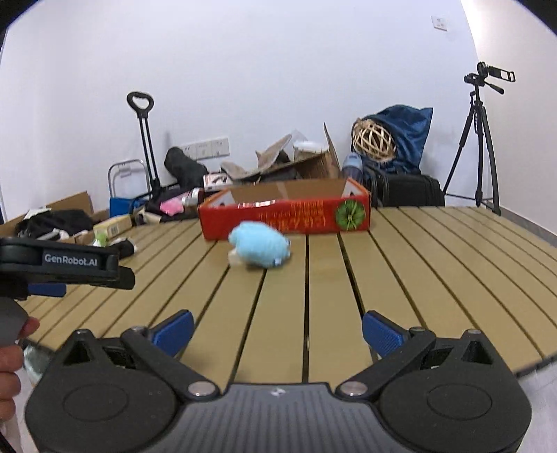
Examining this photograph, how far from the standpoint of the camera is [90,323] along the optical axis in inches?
10.64

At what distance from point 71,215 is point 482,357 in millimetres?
1513

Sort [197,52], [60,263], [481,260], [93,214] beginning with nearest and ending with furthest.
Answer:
[60,263] < [481,260] < [197,52] < [93,214]

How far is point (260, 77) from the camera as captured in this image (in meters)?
1.01

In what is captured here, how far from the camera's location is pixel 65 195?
1.29m

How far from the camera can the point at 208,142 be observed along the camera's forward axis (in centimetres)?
115.5

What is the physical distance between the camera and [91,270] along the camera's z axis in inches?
5.02

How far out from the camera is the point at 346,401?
5.4cm

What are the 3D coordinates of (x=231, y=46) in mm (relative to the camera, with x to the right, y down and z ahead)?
(-234, -989, 945)

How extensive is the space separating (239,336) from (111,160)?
4.847 feet

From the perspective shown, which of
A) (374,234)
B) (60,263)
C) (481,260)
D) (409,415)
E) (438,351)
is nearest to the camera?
(409,415)

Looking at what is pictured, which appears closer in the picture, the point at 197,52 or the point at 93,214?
the point at 197,52

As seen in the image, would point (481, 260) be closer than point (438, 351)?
No

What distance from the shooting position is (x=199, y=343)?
23.5 cm

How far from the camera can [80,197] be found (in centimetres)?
124.2

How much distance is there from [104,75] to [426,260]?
1.75 metres

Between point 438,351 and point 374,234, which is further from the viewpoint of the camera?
point 374,234

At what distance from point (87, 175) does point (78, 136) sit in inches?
10.90

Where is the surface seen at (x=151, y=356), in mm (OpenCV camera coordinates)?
(-39, 32, 68)

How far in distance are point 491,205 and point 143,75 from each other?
181.0cm

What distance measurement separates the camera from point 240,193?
69.3cm

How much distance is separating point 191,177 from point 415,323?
1089 millimetres

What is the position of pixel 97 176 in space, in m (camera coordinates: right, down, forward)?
(-1.107, -0.457, 1.241)
